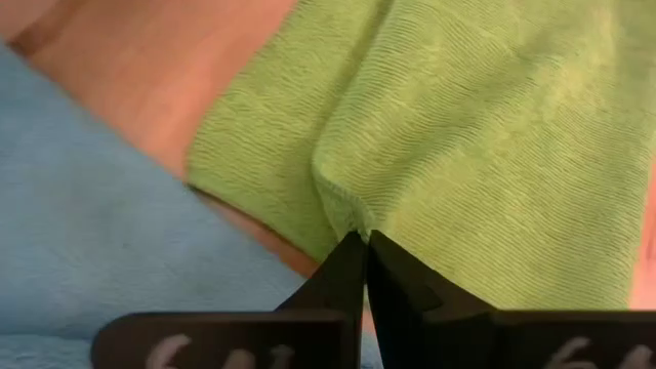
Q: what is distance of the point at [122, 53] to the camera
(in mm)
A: Around 121 millimeters.
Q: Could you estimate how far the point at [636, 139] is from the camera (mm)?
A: Around 187 millimeters.
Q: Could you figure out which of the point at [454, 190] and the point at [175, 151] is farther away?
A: The point at [454, 190].
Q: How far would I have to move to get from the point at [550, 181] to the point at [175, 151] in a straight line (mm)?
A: Around 178 millimeters.
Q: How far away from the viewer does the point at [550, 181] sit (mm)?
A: Around 171 millimeters.
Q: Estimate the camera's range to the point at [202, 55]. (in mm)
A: Around 130 millimeters.
